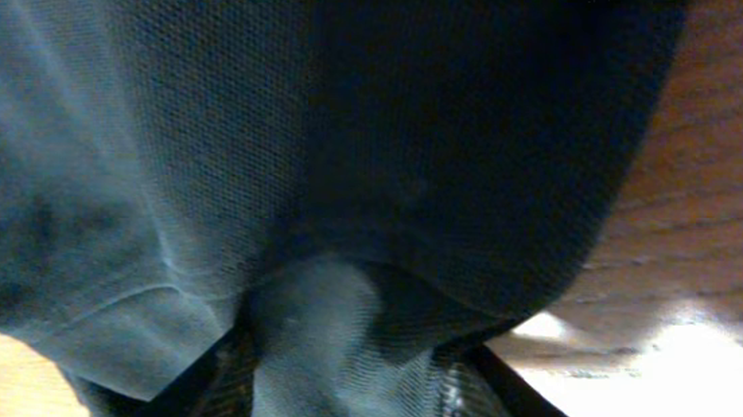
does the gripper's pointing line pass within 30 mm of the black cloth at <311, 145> Nope
